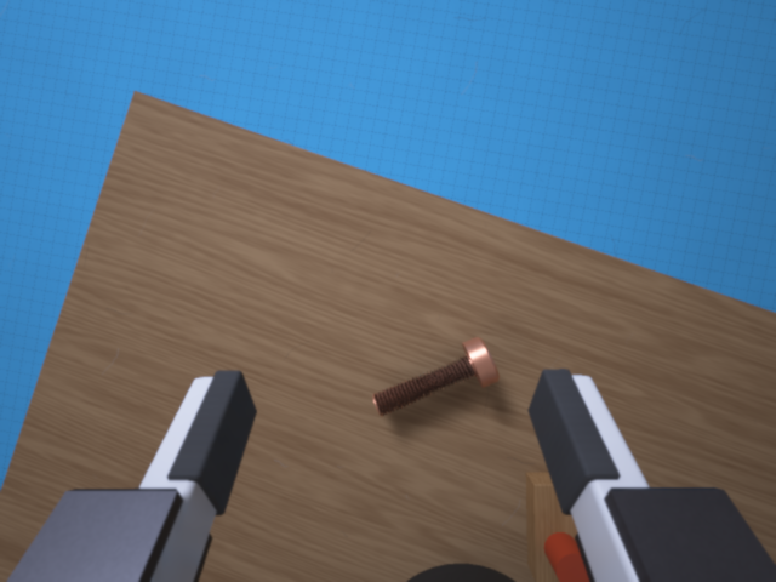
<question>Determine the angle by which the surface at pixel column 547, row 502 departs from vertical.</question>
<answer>90 degrees.</answer>
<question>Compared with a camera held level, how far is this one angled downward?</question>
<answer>87 degrees.</answer>
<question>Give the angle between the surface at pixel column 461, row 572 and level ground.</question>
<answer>86 degrees.</answer>
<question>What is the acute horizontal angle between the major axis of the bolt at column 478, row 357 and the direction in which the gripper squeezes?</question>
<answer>23 degrees.</answer>
